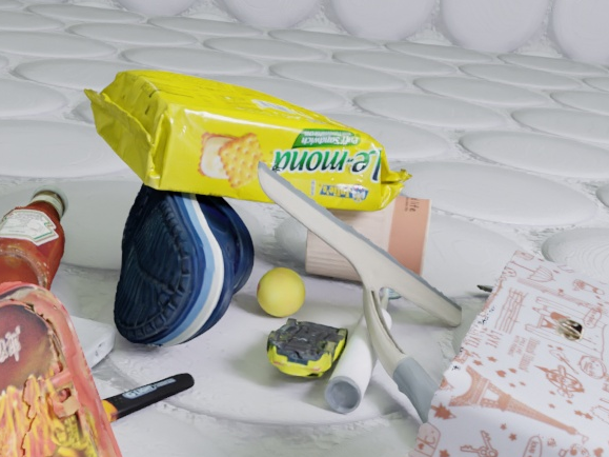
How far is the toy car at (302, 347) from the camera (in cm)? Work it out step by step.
Edge pixels: (266, 346), (345, 346)
Actual size parallel to the image plane: about 5.8 cm
Size in the image = 345 - 266 = 79 px
Focal length: about 970 px
Distance = focal length * actual size / size in the image = 970 * 5.8 / 79 = 71.2 cm
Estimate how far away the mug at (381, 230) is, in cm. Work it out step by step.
Edge pixels: (305, 248), (427, 233)
Actual size parallel to the image plane: about 11.4 cm
Size in the image = sqrt((427 - 305)^2 + (248 - 233)^2) = 123 px
Distance = focal length * actual size / size in the image = 970 * 11.4 / 123 = 89.9 cm
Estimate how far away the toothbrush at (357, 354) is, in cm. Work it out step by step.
Edge pixels: (382, 295), (337, 413)
Actual size parallel to the image plane: about 9.9 cm
Size in the image = sqrt((382 - 337)^2 + (413 - 295)^2) = 126 px
Distance = focal length * actual size / size in the image = 970 * 9.9 / 126 = 76.2 cm
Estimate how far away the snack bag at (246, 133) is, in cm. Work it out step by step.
Edge pixels: (97, 129), (409, 175)
Actual size parallel to the image plane: about 26.5 cm
Size in the image = sqrt((409 - 97)^2 + (175 - 129)^2) = 315 px
Distance = focal length * actual size / size in the image = 970 * 26.5 / 315 = 81.6 cm
